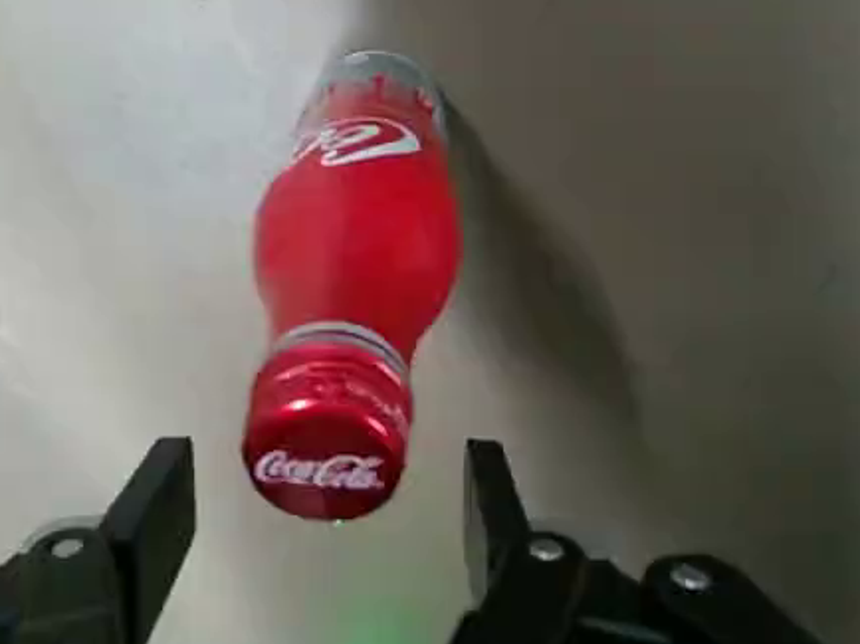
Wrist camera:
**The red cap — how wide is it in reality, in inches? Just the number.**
1.0

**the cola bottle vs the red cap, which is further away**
cola bottle

